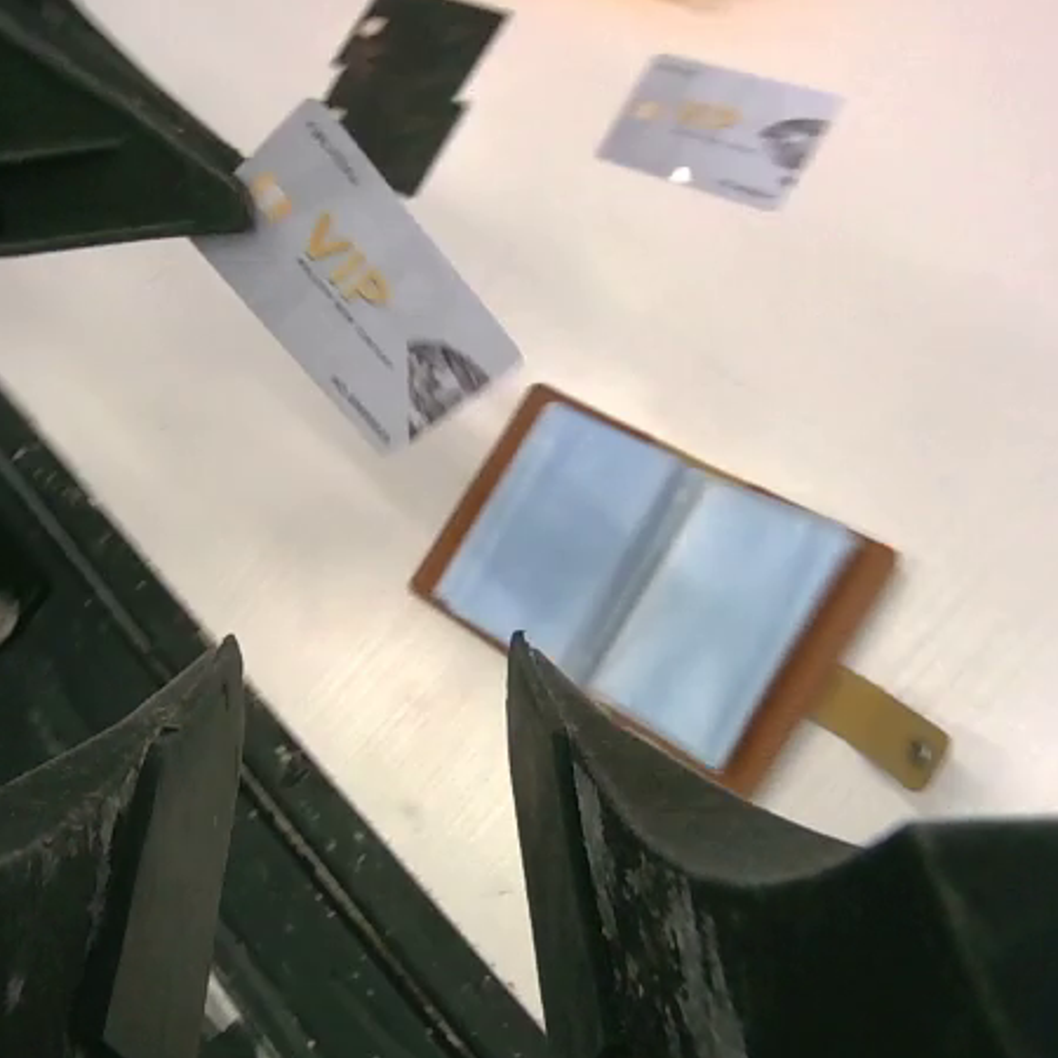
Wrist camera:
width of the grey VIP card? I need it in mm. 50 mm
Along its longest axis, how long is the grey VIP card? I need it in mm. 83 mm
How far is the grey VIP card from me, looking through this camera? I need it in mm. 242 mm
